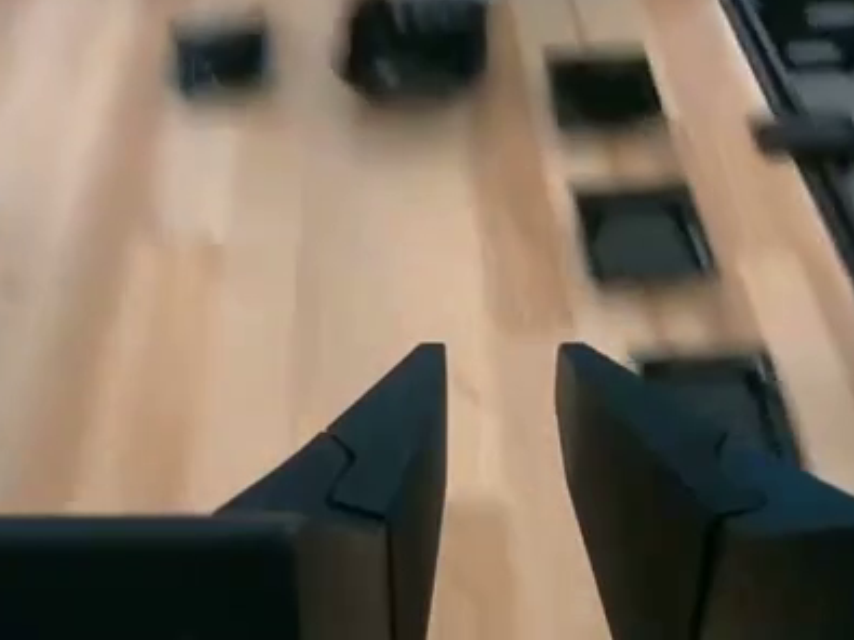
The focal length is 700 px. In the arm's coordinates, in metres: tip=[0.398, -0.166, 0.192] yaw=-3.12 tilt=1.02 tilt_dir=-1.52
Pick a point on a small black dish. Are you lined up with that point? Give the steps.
Small black dish: pixel (641, 225)
Going straight down, the gripper lands at: (499, 631)
Gap right in the image: about 0.083 m
Gap up in the image: about 0.186 m
Image right, in the arm's axes = (cos(yaw), sin(yaw)) = (cos(-3.12), sin(-3.12)) = (-1.000, -0.022)
Image up, in the arm's axes = (-sin(yaw), cos(yaw)) = (0.022, -1.000)
Move = gap right * image right + gap up * image up = 0.083 * (-1.000, -0.022) + 0.186 * (0.022, -1.000) = (-0.079, -0.188) m
Goal = tip + move = (0.398, -0.166) + (-0.079, -0.188) = (0.319, -0.354) m
Distance to move = sqrt((-0.079)^2 + (-0.188)^2) = 0.204 m
Lined up (within 0.02 m)? 0.204 >= 0.02, so no
